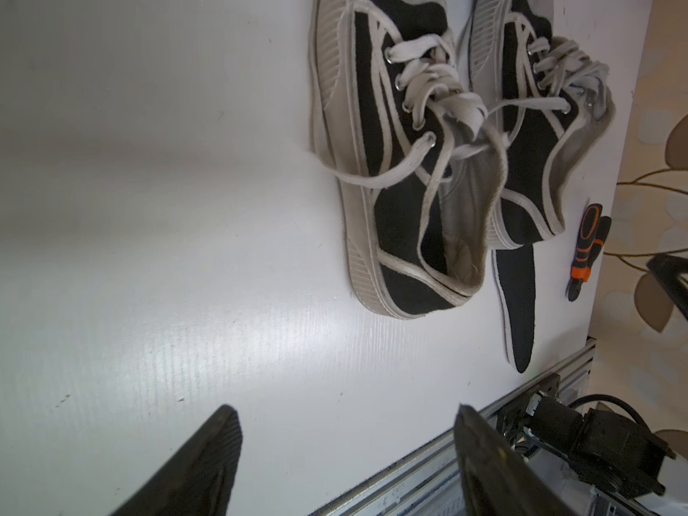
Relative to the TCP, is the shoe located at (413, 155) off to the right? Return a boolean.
true

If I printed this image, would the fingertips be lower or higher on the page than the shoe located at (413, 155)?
lower

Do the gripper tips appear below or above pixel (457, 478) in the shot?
above

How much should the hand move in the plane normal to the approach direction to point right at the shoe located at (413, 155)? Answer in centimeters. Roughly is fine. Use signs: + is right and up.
4, 6

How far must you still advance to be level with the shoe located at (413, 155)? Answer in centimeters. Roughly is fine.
11

